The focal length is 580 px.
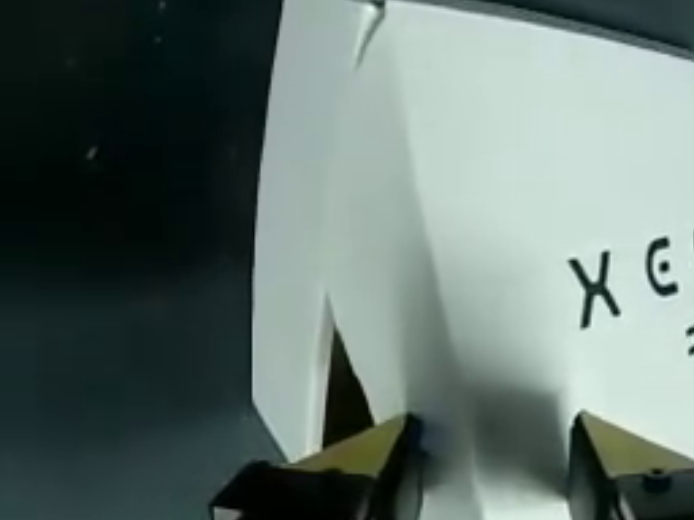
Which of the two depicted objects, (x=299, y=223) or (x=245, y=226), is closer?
(x=299, y=223)

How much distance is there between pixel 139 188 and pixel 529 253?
9.5cm

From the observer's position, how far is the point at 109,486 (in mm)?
183

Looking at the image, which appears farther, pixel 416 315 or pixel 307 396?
pixel 307 396

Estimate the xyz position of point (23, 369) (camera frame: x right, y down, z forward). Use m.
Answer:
(-0.096, 0.032, 0.145)

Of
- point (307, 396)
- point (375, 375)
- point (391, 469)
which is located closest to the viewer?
point (391, 469)

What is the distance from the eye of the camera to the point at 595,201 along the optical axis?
0.132 meters

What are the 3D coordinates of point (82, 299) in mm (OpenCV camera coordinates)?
(-73, 11, 144)

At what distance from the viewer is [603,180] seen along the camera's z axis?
13.4cm

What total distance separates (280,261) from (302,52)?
0.054m

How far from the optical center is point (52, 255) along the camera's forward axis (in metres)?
0.134

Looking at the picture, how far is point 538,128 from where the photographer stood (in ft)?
0.403

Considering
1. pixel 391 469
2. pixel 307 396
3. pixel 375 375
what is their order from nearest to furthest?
pixel 391 469, pixel 375 375, pixel 307 396

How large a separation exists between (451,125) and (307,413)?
3.38 inches

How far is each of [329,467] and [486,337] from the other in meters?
0.042

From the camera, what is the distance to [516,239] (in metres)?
0.120

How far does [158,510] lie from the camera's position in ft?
0.663

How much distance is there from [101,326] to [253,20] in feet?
0.298

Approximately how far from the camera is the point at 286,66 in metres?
0.131

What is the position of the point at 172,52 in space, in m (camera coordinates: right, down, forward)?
(-0.042, -0.046, 0.122)

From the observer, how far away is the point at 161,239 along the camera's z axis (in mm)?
147

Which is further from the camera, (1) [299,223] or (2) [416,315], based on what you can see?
(1) [299,223]

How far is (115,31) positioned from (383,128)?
6.5cm
